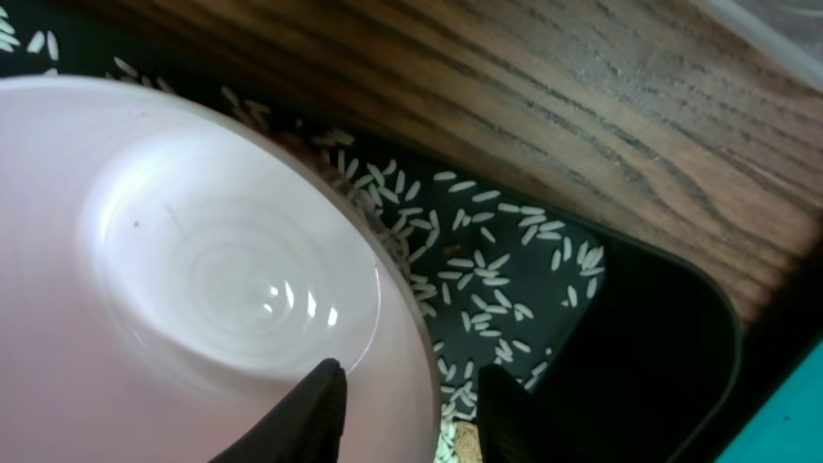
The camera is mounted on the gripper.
the plate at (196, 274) side relative to gripper (left/right): left
forward gap from fingertips along the approach axis to the plate (millimetres): 37
